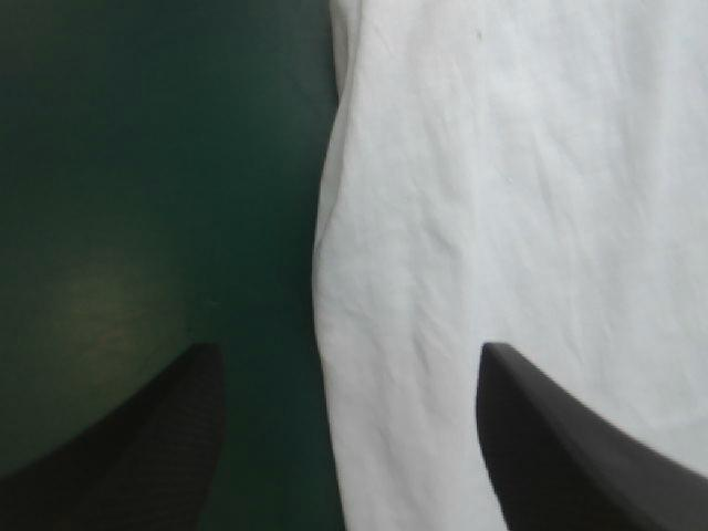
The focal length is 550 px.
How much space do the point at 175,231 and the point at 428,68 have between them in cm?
10.5

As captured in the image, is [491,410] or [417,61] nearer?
[491,410]

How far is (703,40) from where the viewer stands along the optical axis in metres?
0.193

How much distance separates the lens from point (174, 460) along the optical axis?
0.296ft

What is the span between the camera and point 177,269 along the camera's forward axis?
194mm

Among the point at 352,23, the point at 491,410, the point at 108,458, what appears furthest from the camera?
the point at 352,23

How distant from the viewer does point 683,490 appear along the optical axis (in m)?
0.066

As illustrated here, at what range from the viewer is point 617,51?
192 mm

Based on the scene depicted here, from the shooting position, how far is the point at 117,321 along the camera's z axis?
19.5cm

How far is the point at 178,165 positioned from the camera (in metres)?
0.192

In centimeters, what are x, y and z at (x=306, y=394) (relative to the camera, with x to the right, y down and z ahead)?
(-1.5, 5.7, 19.9)

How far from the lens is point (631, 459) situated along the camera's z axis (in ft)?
0.243

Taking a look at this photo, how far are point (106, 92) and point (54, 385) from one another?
10.5cm

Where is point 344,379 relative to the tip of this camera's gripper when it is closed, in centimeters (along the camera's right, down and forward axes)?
(-0.3, 1.7, 6.9)

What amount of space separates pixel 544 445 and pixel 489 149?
0.413 ft

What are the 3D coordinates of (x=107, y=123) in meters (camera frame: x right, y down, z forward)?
(-0.083, -0.040, 0.190)

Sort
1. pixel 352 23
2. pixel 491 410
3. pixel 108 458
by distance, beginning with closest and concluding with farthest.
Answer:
pixel 108 458, pixel 491 410, pixel 352 23

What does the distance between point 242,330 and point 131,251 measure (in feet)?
0.157

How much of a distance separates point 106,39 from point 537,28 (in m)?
0.148

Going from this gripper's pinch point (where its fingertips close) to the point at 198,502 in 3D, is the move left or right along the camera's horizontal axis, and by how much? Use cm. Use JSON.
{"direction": "left", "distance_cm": 3.0}

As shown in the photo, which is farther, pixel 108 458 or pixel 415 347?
pixel 415 347

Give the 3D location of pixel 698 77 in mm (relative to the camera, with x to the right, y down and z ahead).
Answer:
(122, -56, 194)

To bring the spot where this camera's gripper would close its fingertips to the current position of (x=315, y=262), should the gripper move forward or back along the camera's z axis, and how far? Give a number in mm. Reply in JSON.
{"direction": "forward", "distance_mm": 73}

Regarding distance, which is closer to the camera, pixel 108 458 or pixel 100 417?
pixel 108 458

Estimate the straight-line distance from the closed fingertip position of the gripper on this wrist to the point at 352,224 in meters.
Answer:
0.078

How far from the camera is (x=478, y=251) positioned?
194 millimetres

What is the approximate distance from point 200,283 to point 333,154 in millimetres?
66
